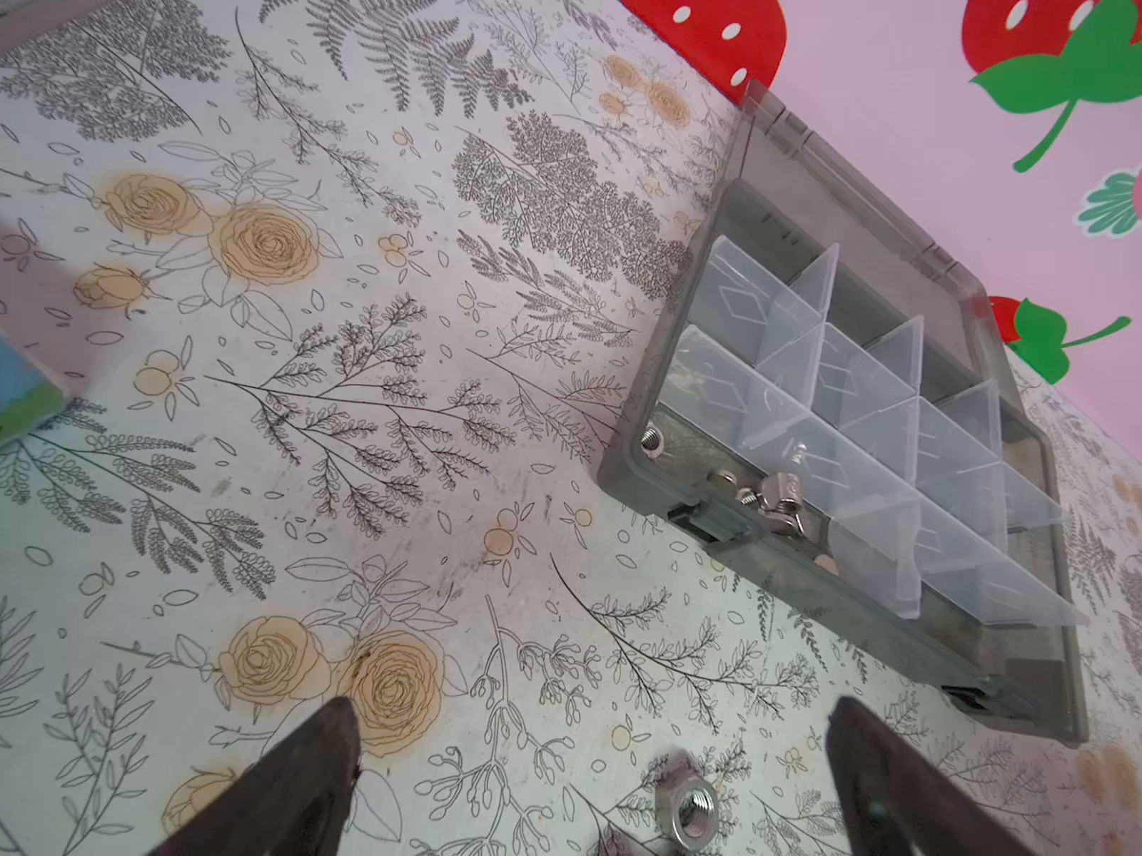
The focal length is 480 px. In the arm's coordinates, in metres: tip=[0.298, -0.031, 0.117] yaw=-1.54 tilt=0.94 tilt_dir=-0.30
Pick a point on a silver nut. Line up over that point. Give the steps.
Silver nut: pixel (684, 795)
Spot straight below the gripper: (473, 700)
Error right in the picture: about 0.088 m
Error up in the picture: about -0.035 m
Picture right, in the arm's axes = (cos(yaw), sin(yaw)) = (cos(-1.54), sin(-1.54)) = (0.031, -1.000)
Picture up, in the arm's axes = (-sin(yaw), cos(yaw)) = (1.000, 0.031)
Move = error right * picture right + error up * picture up = 0.088 * (0.031, -1.000) + (-0.035) * (1.000, 0.031) = (-0.032, -0.089) m
New position = tip + move = (0.298, -0.031) + (-0.032, -0.089) = (0.266, -0.120) m
Length of the move = sqrt((-0.032)^2 + (-0.089)^2) = 0.095 m
Lined up before moving (within 0.02 m)? 0.095 >= 0.02, so no
